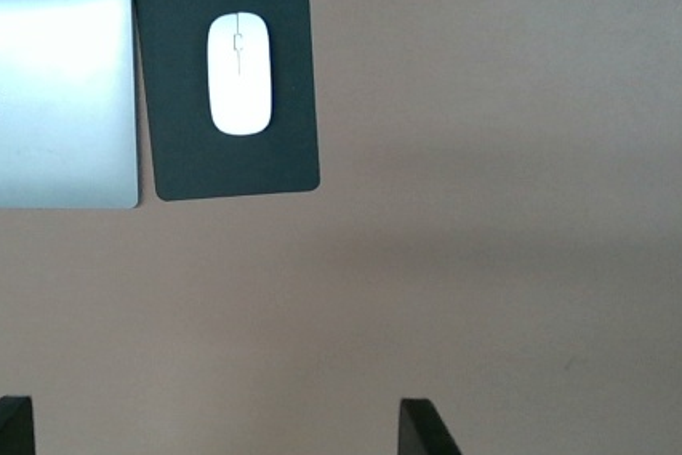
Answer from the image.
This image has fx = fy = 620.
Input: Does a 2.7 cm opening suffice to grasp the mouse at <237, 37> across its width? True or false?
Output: False.
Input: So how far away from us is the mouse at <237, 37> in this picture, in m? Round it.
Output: That's 0.58 m.
